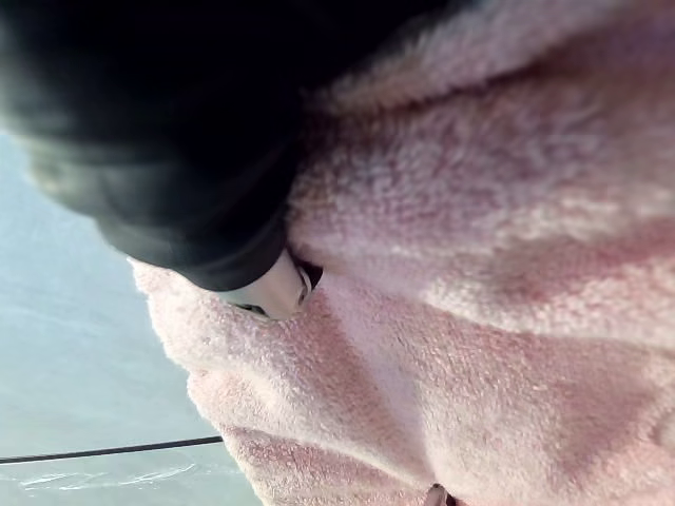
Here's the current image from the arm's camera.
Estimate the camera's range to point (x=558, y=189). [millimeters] The depth is 70 millimeters.
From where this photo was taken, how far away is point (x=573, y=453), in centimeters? It's about 11.7 centimeters away.
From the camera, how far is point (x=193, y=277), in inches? Somewhere near 3.0 inches.
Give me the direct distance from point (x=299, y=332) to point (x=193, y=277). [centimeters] My estimate is 4.0 centimeters.
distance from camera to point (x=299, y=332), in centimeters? Close to 10.3 centimeters.
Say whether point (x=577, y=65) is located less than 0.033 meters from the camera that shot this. no
